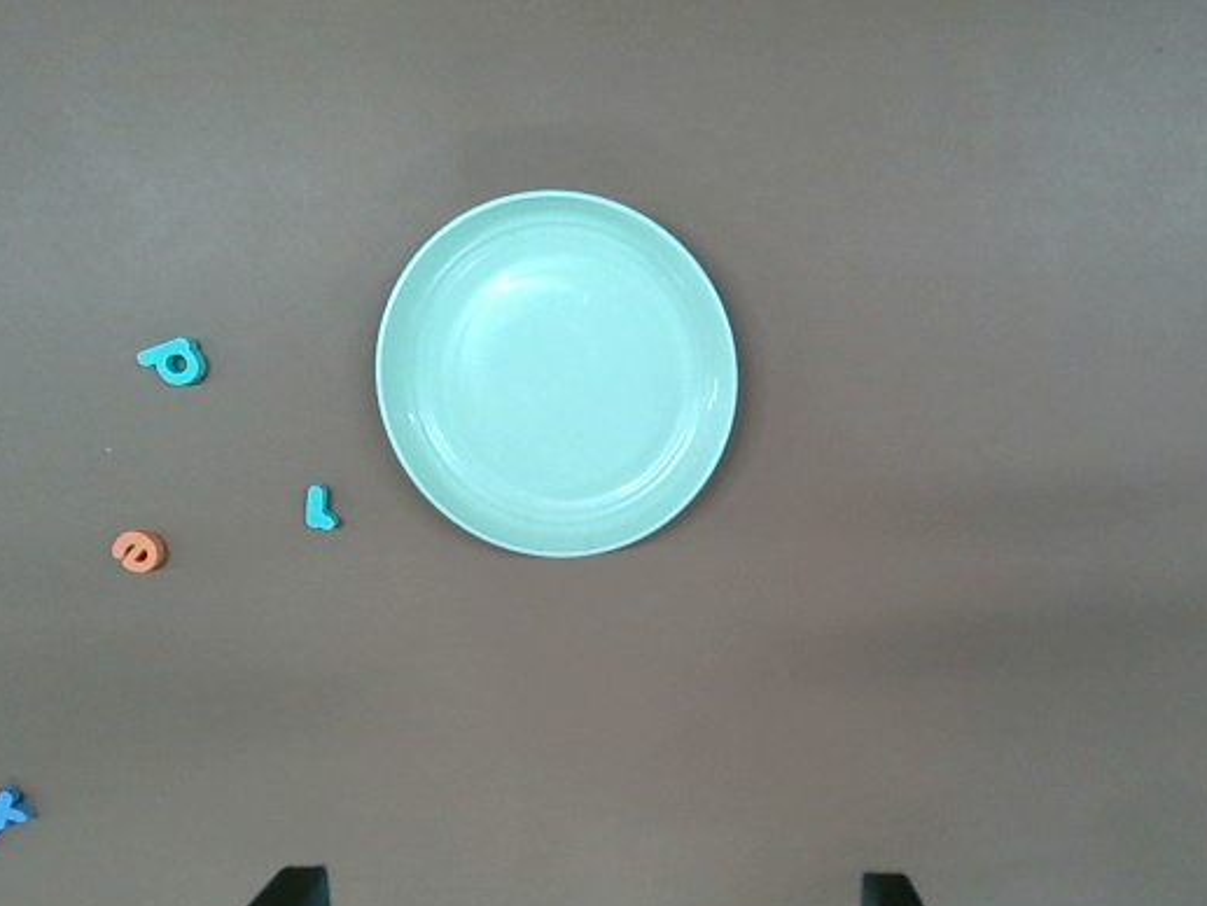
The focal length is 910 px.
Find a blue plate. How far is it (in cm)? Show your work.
Position in the image: (556, 351)
Edge pixels: (556, 192), (556, 556)
Span in pixels = 556 - 192 = 364 px
Actual span ≈ 19.9 cm
Depth = focal length · actual span / span in pixels = 910 · 19.9 / 364 = 49.8 cm
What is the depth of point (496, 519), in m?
0.528
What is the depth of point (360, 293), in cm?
50.8
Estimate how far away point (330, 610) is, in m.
0.560
